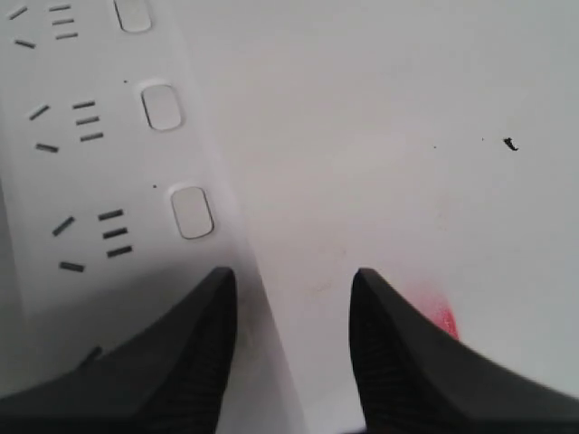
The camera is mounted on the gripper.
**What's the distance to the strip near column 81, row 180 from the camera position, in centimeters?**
15.1 cm

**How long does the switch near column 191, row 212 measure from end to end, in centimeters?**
1.9 cm

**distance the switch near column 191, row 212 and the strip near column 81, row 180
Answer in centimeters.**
3.8 cm

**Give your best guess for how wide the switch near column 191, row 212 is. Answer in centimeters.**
1.2 cm

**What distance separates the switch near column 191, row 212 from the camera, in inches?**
6.1 in

